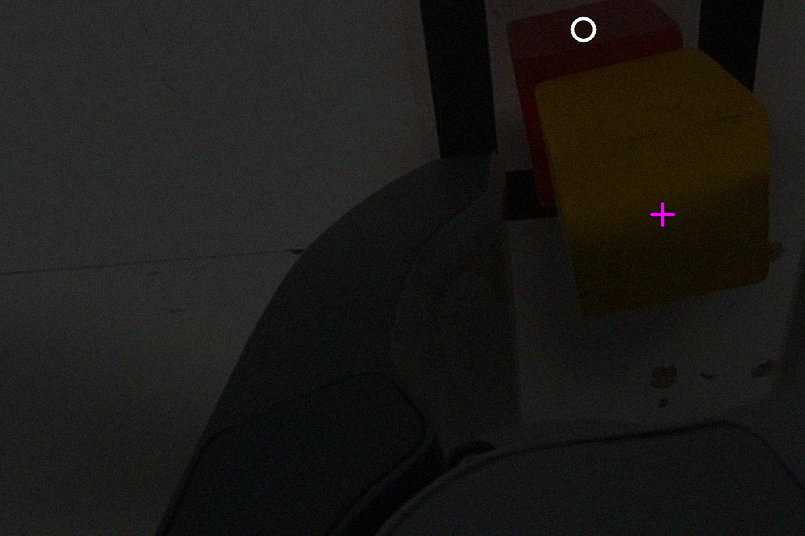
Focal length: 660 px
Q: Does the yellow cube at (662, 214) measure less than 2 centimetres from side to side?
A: No.
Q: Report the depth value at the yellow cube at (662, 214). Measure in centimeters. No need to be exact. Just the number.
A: 13
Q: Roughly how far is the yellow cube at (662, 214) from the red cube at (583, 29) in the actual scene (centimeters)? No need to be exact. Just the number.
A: 6
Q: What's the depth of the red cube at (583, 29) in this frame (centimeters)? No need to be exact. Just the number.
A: 16
